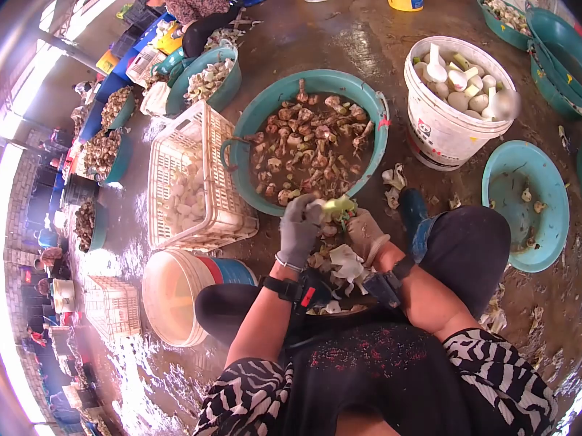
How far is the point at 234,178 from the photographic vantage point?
766 mm

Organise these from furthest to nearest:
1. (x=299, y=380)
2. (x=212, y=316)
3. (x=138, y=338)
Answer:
(x=138, y=338) → (x=212, y=316) → (x=299, y=380)

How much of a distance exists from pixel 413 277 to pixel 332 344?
164 millimetres

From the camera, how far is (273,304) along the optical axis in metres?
0.35

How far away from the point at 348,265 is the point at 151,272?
0.64m

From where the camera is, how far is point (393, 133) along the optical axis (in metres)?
0.70

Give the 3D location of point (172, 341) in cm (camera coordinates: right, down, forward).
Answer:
(-38.3, 38.9, 56.0)

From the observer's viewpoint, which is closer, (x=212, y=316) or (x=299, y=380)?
(x=299, y=380)

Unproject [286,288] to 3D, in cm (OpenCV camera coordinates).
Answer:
(-0.8, 11.8, 36.4)

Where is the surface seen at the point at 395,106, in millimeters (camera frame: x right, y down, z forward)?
(393, -430, 710)

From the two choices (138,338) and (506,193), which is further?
(138,338)

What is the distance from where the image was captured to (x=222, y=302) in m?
0.44

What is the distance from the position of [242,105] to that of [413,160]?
0.85 meters

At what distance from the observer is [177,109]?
104.5cm

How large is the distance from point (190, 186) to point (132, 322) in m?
1.05

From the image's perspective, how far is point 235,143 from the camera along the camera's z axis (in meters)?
0.78

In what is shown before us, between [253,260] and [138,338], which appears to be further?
[138,338]

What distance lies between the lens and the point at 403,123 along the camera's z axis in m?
0.69

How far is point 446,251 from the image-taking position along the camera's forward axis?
0.950 ft

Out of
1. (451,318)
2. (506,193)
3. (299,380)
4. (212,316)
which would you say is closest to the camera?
(299,380)

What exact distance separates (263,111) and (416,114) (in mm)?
550

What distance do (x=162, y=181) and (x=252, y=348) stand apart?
0.82m

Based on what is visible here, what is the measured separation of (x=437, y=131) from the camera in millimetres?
434
